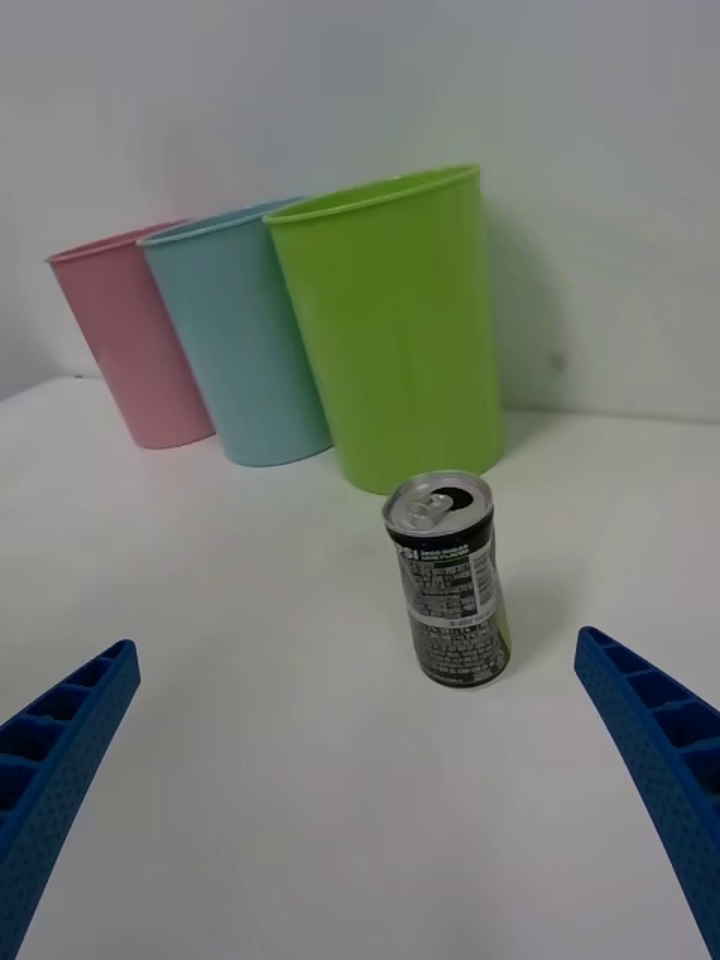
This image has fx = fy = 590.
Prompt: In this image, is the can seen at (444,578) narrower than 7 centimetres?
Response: Yes.

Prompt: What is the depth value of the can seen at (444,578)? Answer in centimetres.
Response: 26.7

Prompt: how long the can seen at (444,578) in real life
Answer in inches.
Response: 4.4

